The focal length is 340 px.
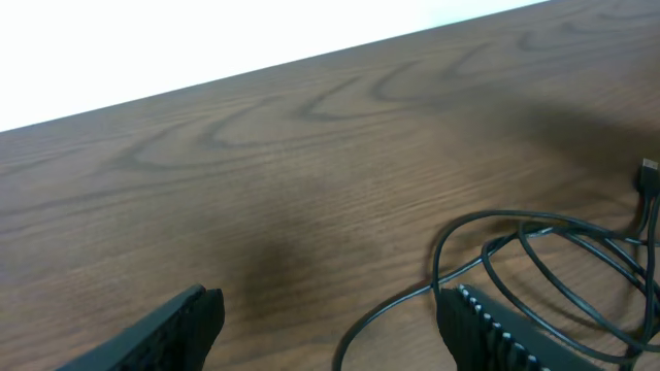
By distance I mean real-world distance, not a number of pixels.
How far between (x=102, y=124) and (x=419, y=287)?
1.254 ft

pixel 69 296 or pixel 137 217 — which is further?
pixel 137 217

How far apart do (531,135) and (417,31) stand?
0.231m

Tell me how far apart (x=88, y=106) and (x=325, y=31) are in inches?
11.87

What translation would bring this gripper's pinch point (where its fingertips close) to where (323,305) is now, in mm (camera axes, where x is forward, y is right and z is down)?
(164, -6, 59)

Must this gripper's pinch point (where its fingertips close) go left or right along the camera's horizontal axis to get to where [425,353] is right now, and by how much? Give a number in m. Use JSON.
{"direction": "right", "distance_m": 0.068}

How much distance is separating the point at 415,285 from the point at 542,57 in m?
0.384

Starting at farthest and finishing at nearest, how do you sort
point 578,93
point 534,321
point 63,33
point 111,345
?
point 578,93, point 63,33, point 534,321, point 111,345

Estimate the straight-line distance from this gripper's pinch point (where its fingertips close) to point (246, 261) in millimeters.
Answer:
202

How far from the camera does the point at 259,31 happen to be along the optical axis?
400 millimetres

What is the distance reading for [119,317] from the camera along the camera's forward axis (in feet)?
0.836

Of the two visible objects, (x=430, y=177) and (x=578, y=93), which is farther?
(x=578, y=93)

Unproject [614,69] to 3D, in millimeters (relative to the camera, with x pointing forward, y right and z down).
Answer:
(434, 368, -153)

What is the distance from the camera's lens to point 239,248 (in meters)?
0.288

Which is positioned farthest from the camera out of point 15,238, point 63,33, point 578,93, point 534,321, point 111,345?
point 578,93

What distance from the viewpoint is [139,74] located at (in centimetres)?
38.5

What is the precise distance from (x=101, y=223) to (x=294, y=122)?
21.3 centimetres

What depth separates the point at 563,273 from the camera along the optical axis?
0.274 meters

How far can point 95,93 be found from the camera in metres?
0.382

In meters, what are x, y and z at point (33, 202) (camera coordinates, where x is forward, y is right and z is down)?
(0.318, -0.287, 0.016)

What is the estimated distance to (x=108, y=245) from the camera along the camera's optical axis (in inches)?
11.43

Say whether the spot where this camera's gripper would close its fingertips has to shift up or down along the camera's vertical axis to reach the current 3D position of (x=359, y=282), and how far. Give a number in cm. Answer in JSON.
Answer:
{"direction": "down", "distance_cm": 4.4}

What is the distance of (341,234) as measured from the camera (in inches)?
11.65

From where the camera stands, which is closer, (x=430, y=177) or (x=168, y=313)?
(x=168, y=313)

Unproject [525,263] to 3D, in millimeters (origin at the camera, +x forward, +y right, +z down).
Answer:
(279, 162, 65)

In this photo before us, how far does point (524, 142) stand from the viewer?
35.9cm

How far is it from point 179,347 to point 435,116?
35.9 cm
